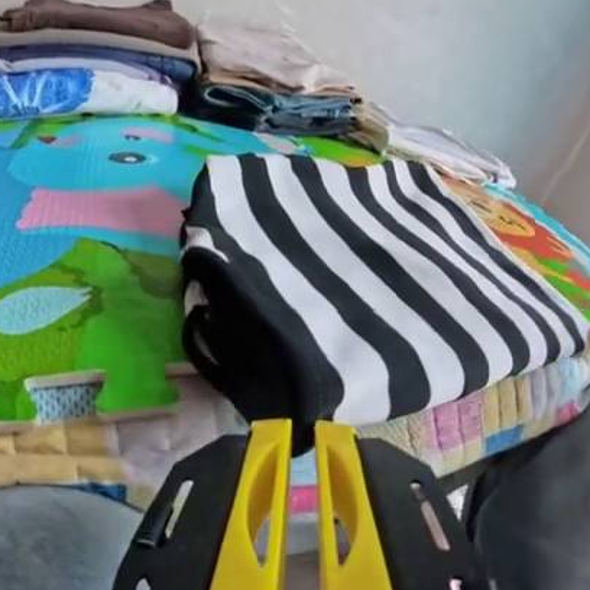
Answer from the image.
What depth does the camera see the spot at pixel [430, 415] at? Give it in inches. Tell me briefly. Close to 12.7 inches.
Is the spot at pixel [554, 149] less than 130 inches from the camera? yes
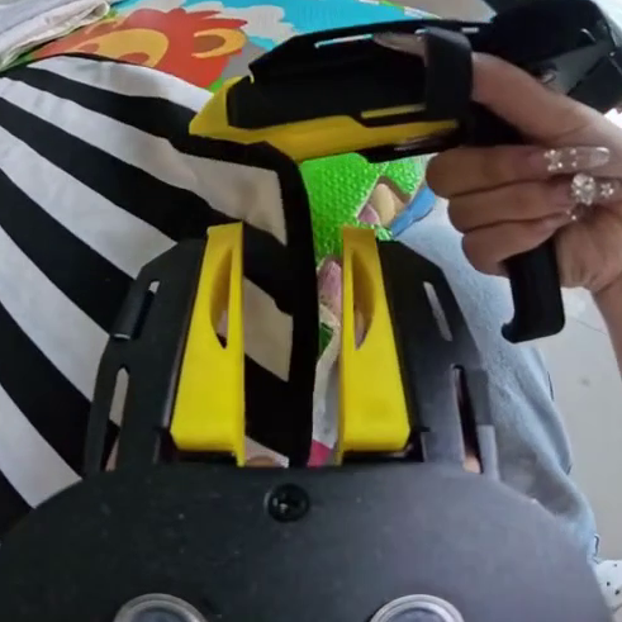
What depth does the camera see the spot at pixel [414, 437] at? Give it in inches. Tell me briefly. Close to 2.7 inches.
Is the spot at pixel [450, 511] less than 0.9 inches from the camera? no
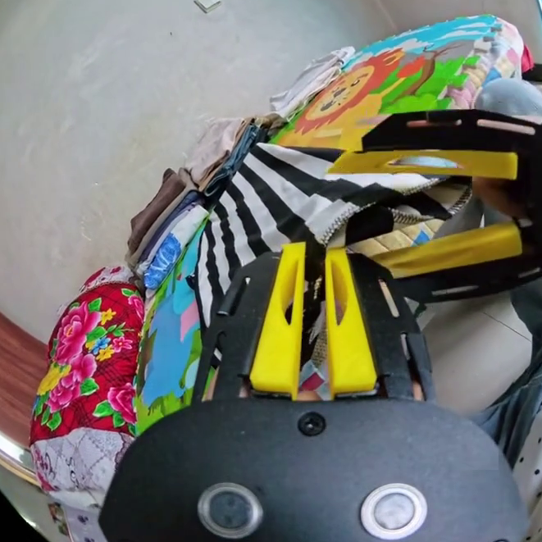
What depth does the camera see the spot at pixel [222, 107] at? Give it in inches. Tell me briefly. Close to 40.1 inches.
Is the spot at pixel [129, 171] less than 67 inches from the camera? yes
